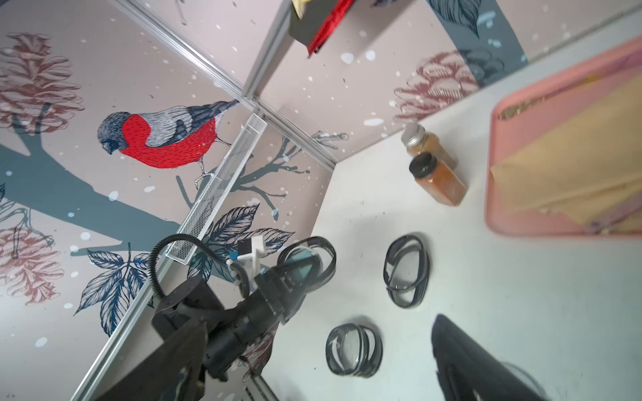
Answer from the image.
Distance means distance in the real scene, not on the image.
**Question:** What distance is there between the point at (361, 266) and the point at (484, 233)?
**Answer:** In the real scene, the point at (361, 266) and the point at (484, 233) are separated by 25.7 centimetres, point to point.

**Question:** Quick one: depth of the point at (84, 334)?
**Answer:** The point at (84, 334) lies at roughly 50.9 centimetres from the camera.

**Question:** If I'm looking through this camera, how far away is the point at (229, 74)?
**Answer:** From the viewpoint of this photo, the point at (229, 74) is 76.0 centimetres away.

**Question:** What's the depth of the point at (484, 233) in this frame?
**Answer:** The camera sees the point at (484, 233) at a depth of 34.7 centimetres.

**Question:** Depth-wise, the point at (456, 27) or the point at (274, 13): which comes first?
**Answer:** Of the two, the point at (456, 27) and the point at (274, 13), the one nearest the camera is the point at (456, 27).

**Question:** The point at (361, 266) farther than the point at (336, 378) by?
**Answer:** Compared with the point at (336, 378), the point at (361, 266) is farther from the lens by 9.2 centimetres.

